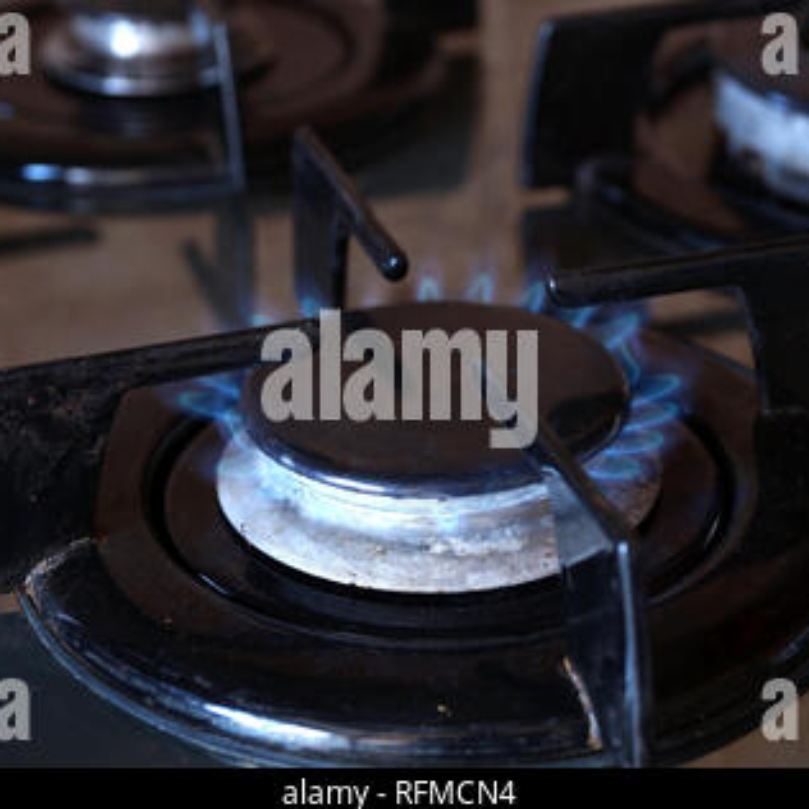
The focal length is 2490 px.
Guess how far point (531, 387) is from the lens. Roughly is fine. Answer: I'd estimate 51 cm.
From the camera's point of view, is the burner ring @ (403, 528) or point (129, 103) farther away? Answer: My answer is point (129, 103).
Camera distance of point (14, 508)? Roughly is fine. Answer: About 49 cm from the camera.
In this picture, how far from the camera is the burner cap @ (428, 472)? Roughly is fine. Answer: 48 cm.
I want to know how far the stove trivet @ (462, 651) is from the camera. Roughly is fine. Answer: That's 46 cm.
